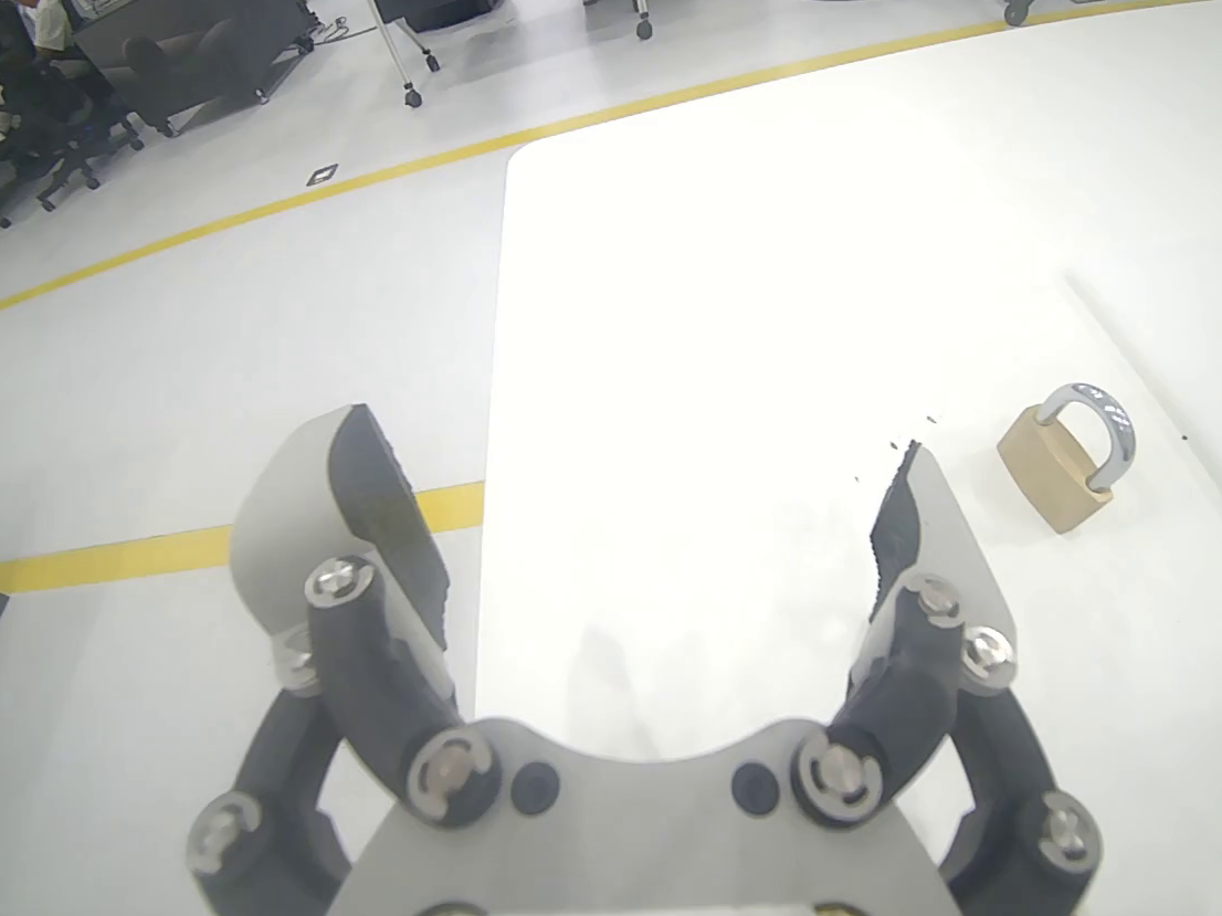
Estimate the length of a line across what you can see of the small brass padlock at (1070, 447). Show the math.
True size ≈ 4.7 cm
Opposite edges: (1038, 405), (1110, 500)
Size in the image = √((1110 - 1038)² + (500 - 405)²) = 119 px
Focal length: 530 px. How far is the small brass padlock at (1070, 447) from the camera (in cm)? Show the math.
Distance from the camera = focal length × true size / size in the image = 530 × 4.7 / 119 = 20.9 cm
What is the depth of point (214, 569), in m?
1.177
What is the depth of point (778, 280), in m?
0.310
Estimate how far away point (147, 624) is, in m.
1.111
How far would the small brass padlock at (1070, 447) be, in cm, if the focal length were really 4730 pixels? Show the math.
Distance from the camera = focal length × true size / size in the image = 4730 × 4.7 / 119 = 186.8 cm
